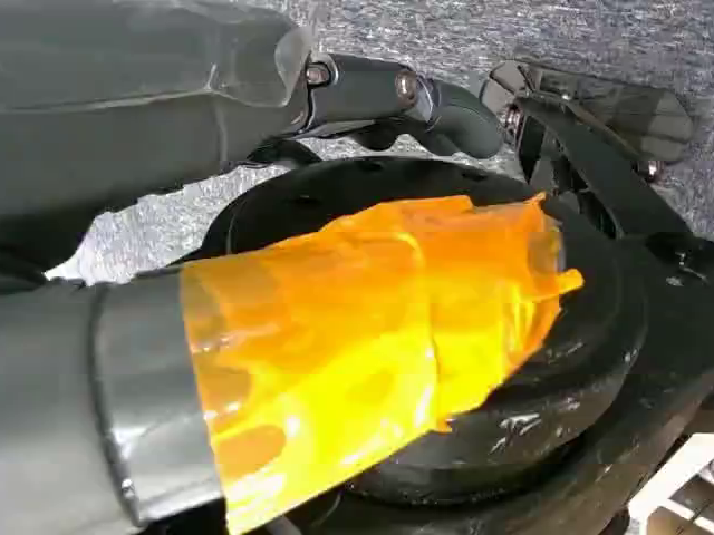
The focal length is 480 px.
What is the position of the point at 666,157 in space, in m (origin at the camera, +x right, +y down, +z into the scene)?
(0.355, -0.126, 0.528)

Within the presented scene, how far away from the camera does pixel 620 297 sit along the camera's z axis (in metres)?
0.114

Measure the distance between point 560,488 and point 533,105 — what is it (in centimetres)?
48.3

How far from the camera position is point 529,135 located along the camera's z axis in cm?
48.8

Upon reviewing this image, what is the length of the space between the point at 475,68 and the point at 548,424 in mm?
601

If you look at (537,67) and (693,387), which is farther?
(537,67)

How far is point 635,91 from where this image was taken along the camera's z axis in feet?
1.693

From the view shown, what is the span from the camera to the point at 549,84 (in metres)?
0.552

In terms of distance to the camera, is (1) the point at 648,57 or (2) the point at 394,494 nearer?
(2) the point at 394,494

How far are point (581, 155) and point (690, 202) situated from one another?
0.301 metres

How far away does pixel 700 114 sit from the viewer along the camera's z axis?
0.505 m

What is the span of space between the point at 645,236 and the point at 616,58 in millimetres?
385

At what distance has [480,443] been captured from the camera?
0.091 meters

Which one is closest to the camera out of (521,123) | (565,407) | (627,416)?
(565,407)

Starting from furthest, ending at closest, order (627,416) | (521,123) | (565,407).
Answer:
(521,123) > (627,416) > (565,407)

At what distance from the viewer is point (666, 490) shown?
1.941 ft

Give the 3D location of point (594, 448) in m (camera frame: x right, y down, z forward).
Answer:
(0.064, 0.049, 0.125)

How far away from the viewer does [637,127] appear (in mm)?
524

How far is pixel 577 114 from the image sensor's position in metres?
0.488

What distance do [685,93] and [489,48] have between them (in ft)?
0.750

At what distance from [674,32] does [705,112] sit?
0.092 metres

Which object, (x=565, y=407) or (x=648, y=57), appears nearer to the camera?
(x=565, y=407)

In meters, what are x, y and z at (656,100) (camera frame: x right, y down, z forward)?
(0.331, -0.185, 0.509)
